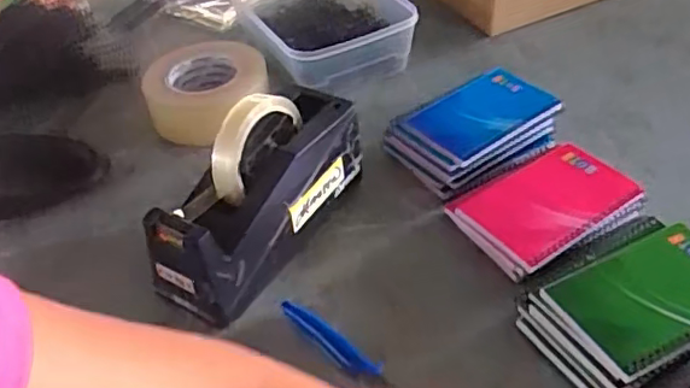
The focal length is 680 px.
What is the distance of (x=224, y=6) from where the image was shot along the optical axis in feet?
3.08

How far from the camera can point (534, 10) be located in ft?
2.93

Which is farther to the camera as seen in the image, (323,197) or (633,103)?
(633,103)

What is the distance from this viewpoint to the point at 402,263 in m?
0.55

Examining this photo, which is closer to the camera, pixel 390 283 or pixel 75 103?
pixel 390 283

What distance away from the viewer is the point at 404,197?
62.6 cm

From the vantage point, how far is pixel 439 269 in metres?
0.54

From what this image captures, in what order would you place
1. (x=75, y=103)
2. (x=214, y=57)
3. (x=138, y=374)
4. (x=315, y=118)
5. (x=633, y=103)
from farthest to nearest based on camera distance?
(x=75, y=103), (x=214, y=57), (x=633, y=103), (x=315, y=118), (x=138, y=374)

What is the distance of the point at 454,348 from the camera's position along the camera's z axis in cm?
50.6

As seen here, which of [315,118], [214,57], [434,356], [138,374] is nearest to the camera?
[138,374]

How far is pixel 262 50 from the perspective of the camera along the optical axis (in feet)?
2.45

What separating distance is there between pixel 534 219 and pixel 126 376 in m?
0.36

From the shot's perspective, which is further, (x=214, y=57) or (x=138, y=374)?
(x=214, y=57)

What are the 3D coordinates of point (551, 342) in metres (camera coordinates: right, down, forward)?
(0.142, 0.101, 0.484)

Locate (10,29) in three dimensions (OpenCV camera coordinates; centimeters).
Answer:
(-43.6, -21.6, 86.3)

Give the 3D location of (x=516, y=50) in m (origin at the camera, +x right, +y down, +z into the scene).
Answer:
(0.202, -0.172, 0.800)

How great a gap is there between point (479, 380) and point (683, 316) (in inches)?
5.68

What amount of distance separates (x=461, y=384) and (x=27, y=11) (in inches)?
28.86

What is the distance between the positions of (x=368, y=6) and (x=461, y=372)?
1.584 ft

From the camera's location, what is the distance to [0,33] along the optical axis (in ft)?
2.85

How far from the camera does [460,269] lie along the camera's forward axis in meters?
0.54

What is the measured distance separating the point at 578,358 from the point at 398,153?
24.7 cm

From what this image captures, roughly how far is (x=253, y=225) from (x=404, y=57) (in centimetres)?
33.0
